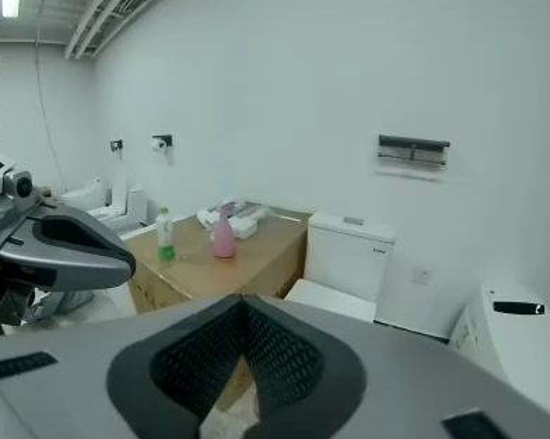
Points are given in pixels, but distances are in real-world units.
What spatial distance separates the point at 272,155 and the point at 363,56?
714mm

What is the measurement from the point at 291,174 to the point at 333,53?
2.221 feet

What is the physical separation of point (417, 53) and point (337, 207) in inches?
32.99

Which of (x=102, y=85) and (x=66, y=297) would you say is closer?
(x=66, y=297)

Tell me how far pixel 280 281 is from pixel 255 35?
136.3cm

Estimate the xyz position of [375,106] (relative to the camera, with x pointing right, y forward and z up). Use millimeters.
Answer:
(484, 873, 510)

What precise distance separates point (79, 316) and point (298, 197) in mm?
1622

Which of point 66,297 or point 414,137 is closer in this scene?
point 414,137

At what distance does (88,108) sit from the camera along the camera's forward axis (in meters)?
2.321

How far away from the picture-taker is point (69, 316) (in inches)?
38.38

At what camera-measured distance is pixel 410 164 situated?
88.5 centimetres

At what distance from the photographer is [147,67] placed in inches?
59.89

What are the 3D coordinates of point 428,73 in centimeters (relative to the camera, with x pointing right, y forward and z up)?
(70.0, 71.1, 61.1)

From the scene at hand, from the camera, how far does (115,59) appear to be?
1.781 m

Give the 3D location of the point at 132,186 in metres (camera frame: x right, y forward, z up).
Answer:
(-1.387, 1.771, 0.299)

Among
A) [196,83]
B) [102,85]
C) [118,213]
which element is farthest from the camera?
[102,85]

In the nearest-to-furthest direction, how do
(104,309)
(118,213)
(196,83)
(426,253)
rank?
(426,253) → (104,309) → (196,83) → (118,213)

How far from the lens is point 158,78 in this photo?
1.486m

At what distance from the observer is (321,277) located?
988 millimetres

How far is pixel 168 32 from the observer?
1.279 meters

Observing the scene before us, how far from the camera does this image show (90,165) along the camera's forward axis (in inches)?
102.43

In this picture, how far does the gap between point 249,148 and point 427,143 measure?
96.1 cm

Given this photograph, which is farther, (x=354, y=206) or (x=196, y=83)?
(x=196, y=83)
